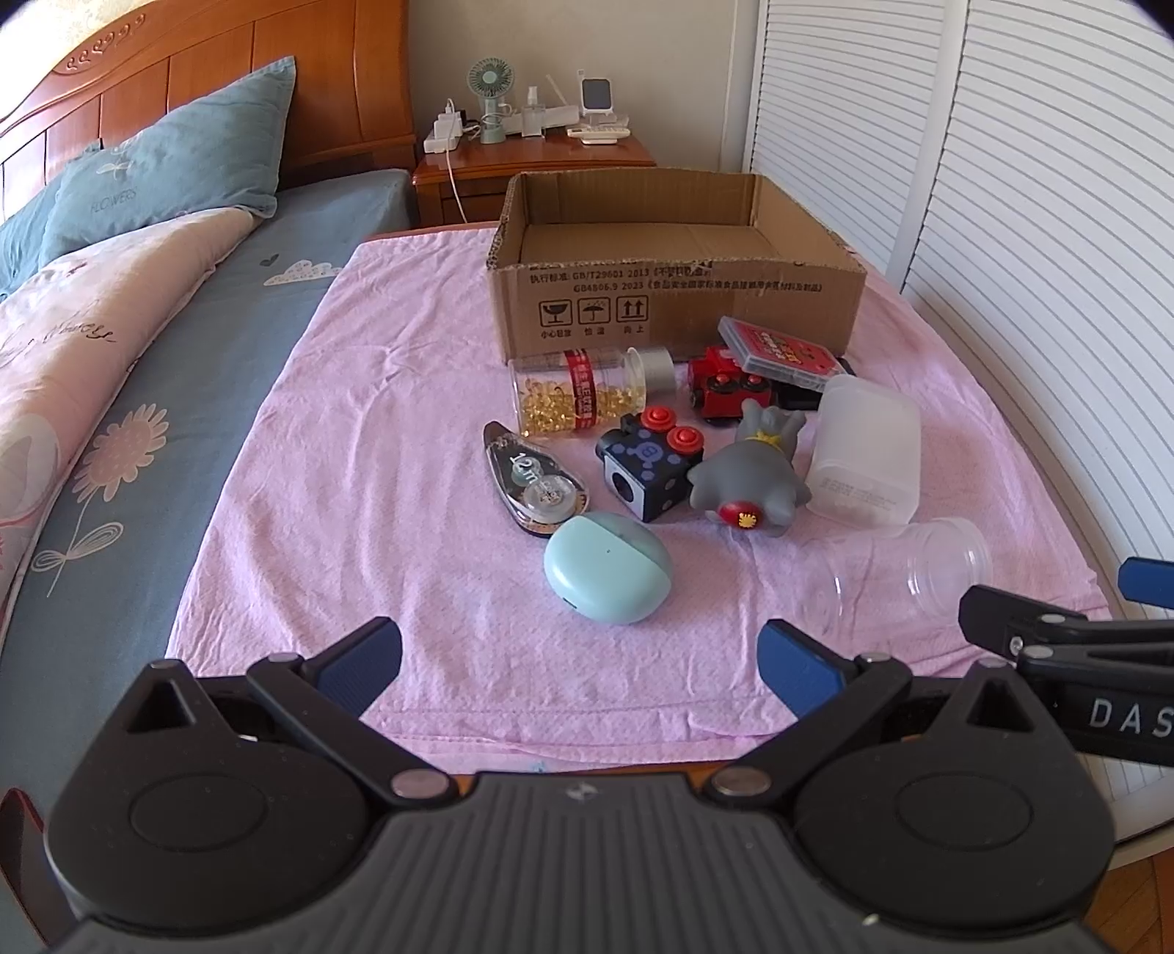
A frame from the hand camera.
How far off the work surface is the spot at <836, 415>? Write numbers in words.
Four centimetres

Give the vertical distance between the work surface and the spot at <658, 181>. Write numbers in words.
Six centimetres

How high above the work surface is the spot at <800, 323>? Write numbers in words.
Four centimetres

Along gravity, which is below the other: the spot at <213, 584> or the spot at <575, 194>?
The spot at <213, 584>

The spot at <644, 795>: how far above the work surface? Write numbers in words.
Fifteen centimetres

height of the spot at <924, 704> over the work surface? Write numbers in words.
Fourteen centimetres

